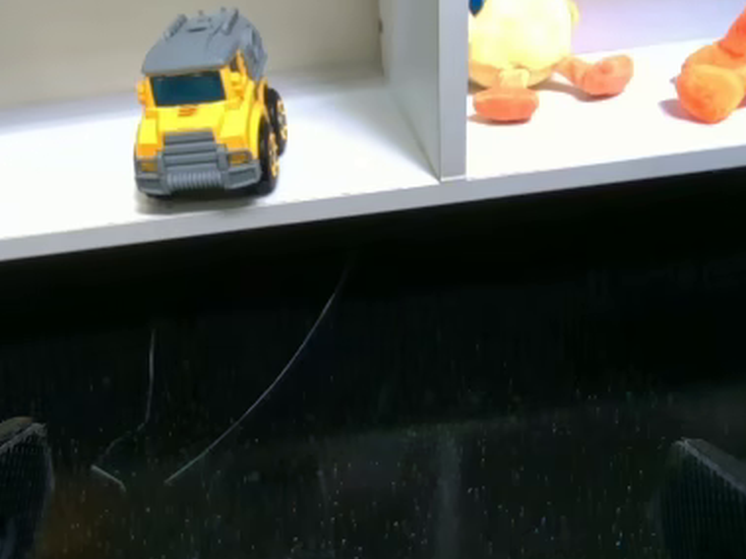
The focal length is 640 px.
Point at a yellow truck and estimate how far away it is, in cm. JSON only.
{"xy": [209, 144], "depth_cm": 27.7}
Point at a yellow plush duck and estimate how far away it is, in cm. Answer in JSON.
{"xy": [524, 16], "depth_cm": 34.0}
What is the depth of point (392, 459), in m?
0.280
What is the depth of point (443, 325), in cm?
35.3
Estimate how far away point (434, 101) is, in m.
0.279
